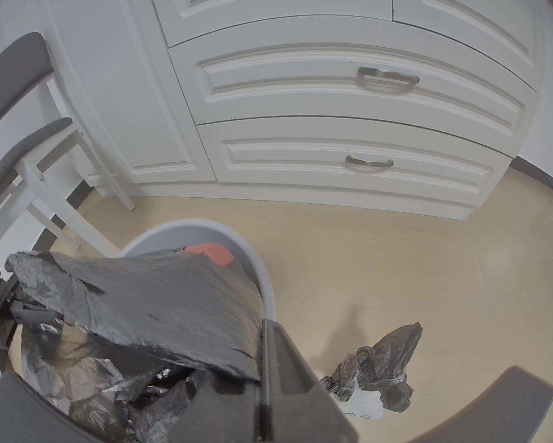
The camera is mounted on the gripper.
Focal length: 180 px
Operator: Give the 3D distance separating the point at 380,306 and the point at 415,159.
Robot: 32.8 cm
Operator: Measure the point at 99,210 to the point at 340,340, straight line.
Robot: 110.0 cm
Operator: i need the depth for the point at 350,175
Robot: 42.3 cm
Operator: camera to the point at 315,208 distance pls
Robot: 52.9 cm
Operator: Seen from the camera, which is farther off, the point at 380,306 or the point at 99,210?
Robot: the point at 99,210
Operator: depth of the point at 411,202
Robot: 45.3 cm
